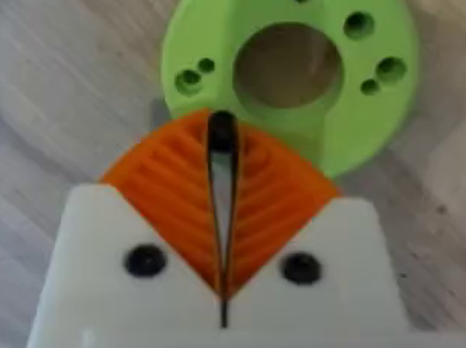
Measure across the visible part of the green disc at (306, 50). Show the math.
Actual span ≈ 8.5 cm
Opposite edges: (179, 3), (413, 91)
Apparent span = √((413 - 179)² + (91 - 3)²) = 250 px
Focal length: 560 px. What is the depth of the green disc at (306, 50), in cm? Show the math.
Distance = focal length · actual span / apparent span = 560 · 8.5 / 250 = 19.0 cm
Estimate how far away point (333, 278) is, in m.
0.136
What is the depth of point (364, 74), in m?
0.190
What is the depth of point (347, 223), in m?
0.154
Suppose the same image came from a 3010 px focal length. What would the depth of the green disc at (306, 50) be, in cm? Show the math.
Distance = focal length · actual span / apparent span = 3010 · 8.5 / 250 = 102.3 cm
